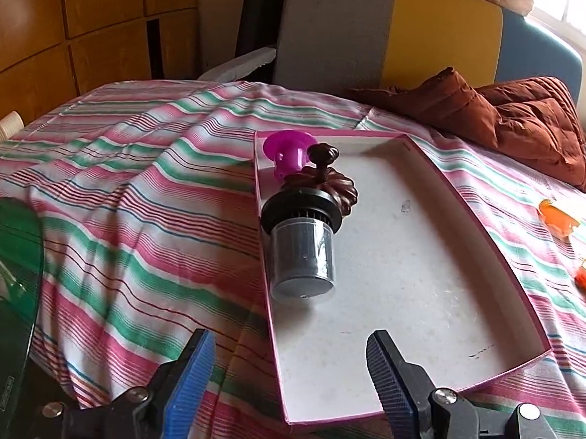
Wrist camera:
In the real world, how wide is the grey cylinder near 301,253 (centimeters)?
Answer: 3.9 cm
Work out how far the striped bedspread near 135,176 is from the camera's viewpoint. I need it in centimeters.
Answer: 28.8 cm
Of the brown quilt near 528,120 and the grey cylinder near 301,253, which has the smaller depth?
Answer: The grey cylinder
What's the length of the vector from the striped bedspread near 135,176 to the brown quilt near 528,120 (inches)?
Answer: 25.9 in
